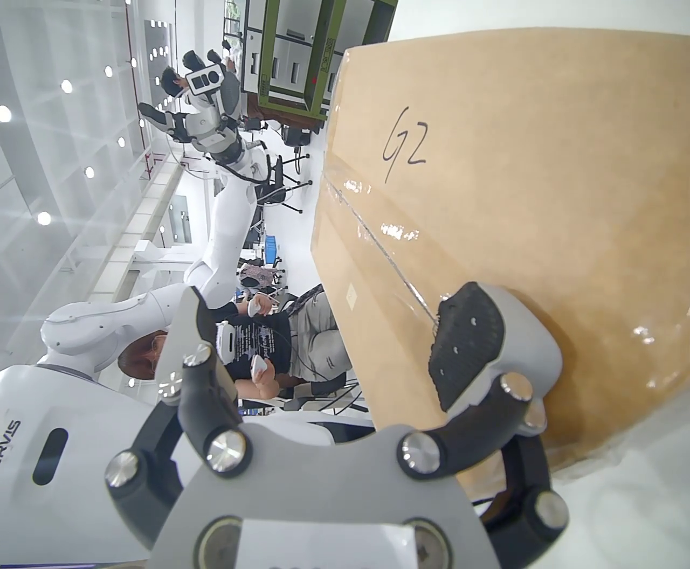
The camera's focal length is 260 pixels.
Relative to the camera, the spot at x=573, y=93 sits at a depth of 6.8 centimeters.
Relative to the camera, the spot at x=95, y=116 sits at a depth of 420.1 centimeters.
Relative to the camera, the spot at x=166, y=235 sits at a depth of 578.4 centimeters.
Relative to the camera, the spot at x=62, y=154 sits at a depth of 366.1 centimeters.
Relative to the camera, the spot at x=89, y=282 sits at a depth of 433.6 centimeters.
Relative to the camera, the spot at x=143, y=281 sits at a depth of 517.7 centimeters.
